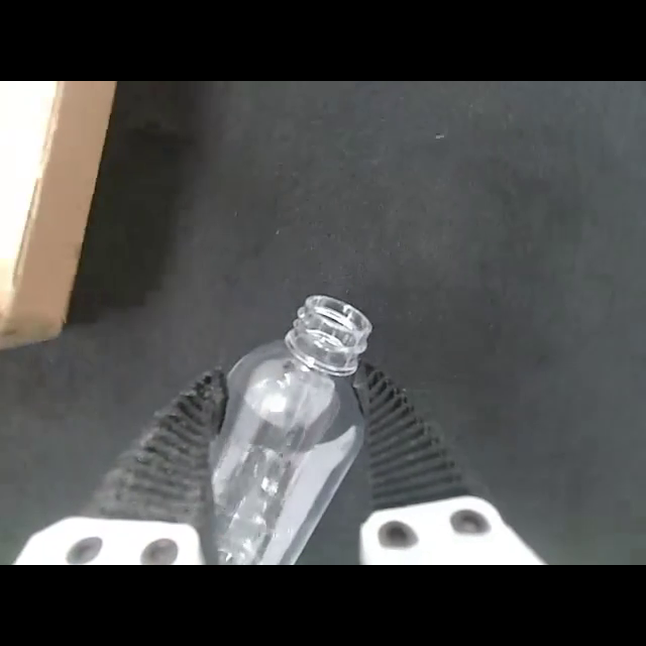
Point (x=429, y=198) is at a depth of 18.4 centimeters.
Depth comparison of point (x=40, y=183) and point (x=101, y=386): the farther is point (x=101, y=386).
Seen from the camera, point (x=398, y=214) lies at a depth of 18.2 centimeters.
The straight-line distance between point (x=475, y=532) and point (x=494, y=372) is 12.4 centimeters.
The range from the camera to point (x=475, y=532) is 7.9 centimeters.
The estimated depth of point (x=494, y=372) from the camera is 19.3 centimeters.
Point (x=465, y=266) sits 18.8 centimeters from the camera.
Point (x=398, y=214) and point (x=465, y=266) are 3.5 centimeters apart.
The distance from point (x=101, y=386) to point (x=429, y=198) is 14.3 centimeters.
